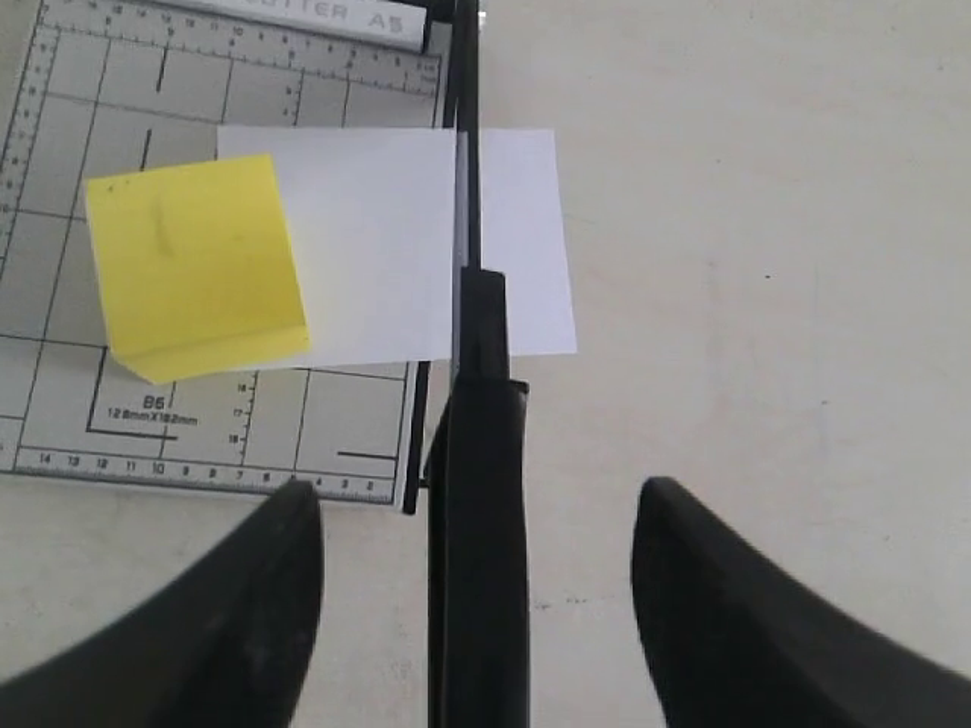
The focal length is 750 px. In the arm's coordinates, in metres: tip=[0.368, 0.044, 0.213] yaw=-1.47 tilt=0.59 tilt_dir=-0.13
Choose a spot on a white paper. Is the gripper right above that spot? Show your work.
White paper: at (369, 193)
Spot straight below the gripper: (441, 517)
Error right in the picture ≈ -0.020 m
Error up in the picture ≈ 0.134 m
Picture right, in the arm's axes = (cos(yaw), sin(yaw)) = (cos(-1.47), sin(-1.47)) = (0.101, -0.995)
Picture up, in the arm's axes = (-sin(yaw), cos(yaw)) = (0.995, 0.101)
Move = error right * picture right + error up * picture up = -0.020 * (0.101, -0.995) + 0.134 * (0.995, 0.101) = (0.131, 0.033) m
Target = tip + move = (0.368, 0.044) + (0.131, 0.033) = (0.499, 0.077) m
Length of the move = sqrt(0.131^2 + 0.033^2) = 0.135 m
Lined up (within 0.02 m)? 0.135 >= 0.02, so no
